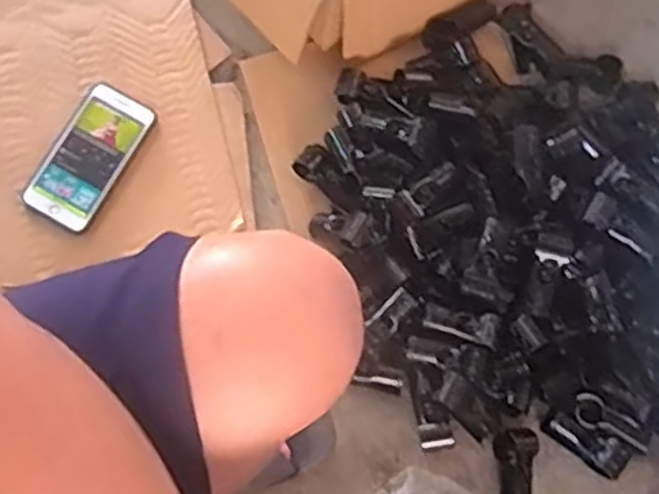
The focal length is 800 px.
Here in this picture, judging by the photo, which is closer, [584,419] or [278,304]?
[278,304]

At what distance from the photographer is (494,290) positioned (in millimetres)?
783

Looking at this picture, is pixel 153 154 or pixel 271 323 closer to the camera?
pixel 271 323

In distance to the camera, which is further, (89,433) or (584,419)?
(584,419)

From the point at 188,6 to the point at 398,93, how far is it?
0.261 meters

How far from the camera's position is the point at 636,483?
81.5 cm

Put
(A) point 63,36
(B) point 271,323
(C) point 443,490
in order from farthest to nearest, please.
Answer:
1. (A) point 63,36
2. (C) point 443,490
3. (B) point 271,323

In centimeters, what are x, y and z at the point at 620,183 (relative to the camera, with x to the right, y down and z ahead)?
(28.9, -6.5, 82.0)

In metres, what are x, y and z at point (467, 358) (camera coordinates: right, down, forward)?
(0.131, 0.106, 0.783)

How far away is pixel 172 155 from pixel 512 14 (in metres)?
0.415

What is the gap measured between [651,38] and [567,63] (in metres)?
0.106

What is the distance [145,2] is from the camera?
882 mm

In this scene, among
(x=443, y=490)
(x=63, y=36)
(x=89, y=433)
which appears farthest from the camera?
(x=63, y=36)

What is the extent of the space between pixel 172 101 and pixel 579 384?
0.511 meters

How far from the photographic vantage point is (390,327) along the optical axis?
782 mm

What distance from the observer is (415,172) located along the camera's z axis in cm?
82.1

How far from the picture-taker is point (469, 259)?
2.545 ft

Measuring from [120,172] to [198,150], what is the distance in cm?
8.7

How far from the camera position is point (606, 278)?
78.9cm

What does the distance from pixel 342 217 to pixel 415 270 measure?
0.092 metres

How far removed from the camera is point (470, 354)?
783 mm

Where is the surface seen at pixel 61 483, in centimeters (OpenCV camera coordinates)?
(-11.3, 10.0, 33.4)

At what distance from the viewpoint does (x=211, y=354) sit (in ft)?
1.223
